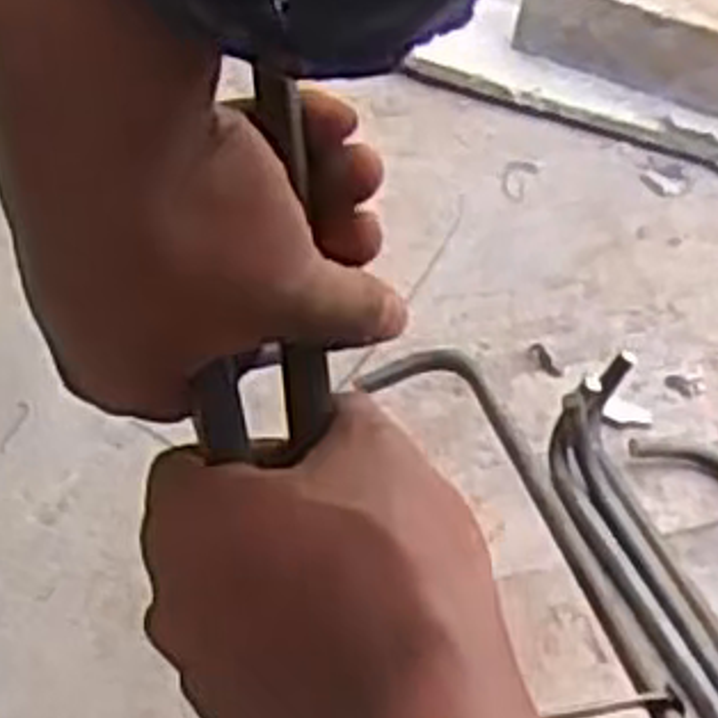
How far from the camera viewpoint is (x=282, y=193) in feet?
1.226

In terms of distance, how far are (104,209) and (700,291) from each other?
1.869 feet

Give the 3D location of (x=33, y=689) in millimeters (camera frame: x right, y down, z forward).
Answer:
(-131, 132, 567)

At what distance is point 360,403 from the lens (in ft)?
1.455

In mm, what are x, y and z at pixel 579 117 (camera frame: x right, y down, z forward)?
(144, -157, 988)

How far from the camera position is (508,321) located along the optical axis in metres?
0.806

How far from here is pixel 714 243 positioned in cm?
89.4

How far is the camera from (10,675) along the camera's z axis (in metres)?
0.571

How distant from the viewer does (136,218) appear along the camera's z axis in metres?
0.340

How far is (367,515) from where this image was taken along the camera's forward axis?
38.1 cm

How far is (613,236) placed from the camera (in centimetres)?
90.8

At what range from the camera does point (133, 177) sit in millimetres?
333

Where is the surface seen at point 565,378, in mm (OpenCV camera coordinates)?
(107, 11, 764)

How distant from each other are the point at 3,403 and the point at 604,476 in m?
0.293
